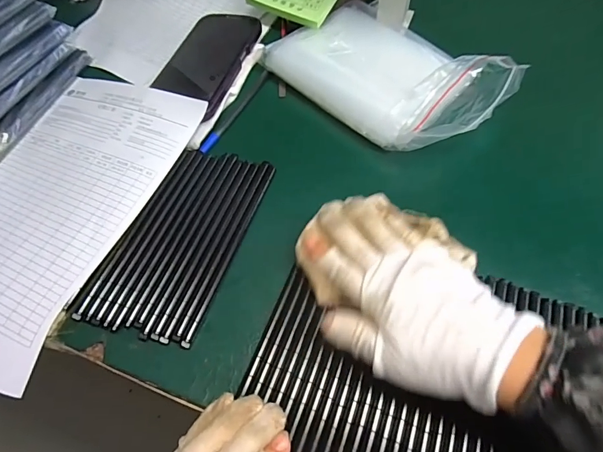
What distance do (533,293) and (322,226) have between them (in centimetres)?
16.5

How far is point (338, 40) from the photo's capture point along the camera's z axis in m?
0.453

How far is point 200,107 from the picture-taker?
395 millimetres

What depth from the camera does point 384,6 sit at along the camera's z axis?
1.491 feet

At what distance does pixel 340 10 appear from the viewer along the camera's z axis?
48.0cm

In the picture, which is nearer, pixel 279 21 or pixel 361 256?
pixel 361 256

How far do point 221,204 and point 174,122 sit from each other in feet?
0.338

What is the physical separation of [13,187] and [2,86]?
0.344 ft

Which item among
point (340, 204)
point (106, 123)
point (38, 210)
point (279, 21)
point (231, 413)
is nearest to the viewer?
point (231, 413)

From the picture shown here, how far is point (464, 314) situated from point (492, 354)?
26 mm

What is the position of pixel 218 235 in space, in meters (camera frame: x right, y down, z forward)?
(-0.069, 0.008, 0.345)

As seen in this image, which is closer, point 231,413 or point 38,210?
point 231,413

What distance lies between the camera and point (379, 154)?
397 millimetres

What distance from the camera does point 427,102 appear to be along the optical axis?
13.97 inches

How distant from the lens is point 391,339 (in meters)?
0.244

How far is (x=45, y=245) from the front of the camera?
348mm

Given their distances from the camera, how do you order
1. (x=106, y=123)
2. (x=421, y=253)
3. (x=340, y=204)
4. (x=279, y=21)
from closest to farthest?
(x=421, y=253)
(x=340, y=204)
(x=106, y=123)
(x=279, y=21)

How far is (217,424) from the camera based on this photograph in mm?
253

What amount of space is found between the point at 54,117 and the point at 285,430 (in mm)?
398

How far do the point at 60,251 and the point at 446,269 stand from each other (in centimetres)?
30.5

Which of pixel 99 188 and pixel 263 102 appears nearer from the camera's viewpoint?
pixel 99 188

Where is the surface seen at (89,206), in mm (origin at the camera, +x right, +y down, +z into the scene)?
(-187, -17, 361)

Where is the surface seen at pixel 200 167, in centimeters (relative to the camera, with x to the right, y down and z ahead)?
(-9.4, -5.4, 38.3)
